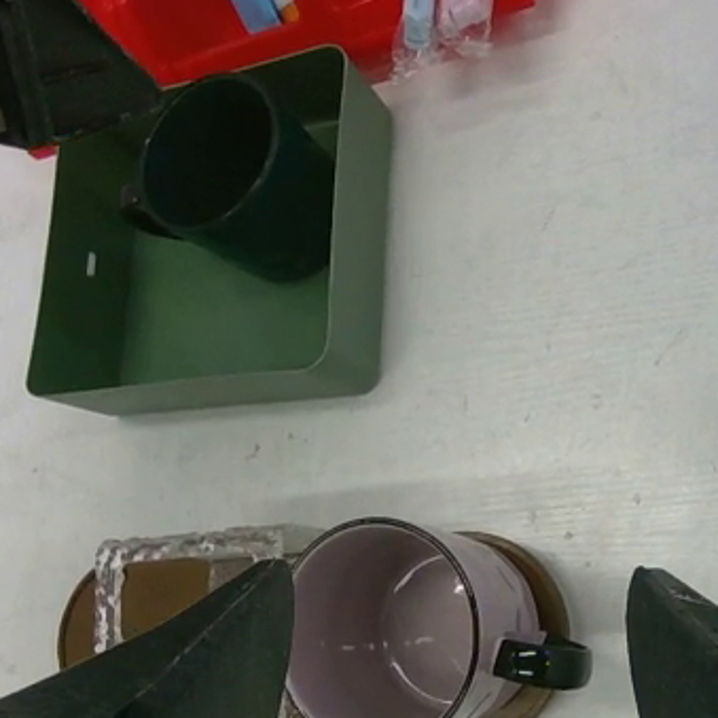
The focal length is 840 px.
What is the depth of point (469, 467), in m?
0.438
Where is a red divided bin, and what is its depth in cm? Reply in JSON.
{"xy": [172, 20], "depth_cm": 51.1}
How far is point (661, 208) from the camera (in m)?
0.421
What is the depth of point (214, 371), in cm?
51.1
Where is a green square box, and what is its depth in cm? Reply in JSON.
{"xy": [149, 327], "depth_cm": 53.7}
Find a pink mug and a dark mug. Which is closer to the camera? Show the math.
Pink mug: at (418, 638), depth ~ 40.2 cm
Dark mug: at (234, 174), depth ~ 48.6 cm
Depths: 40.2 < 48.6
Answer: pink mug
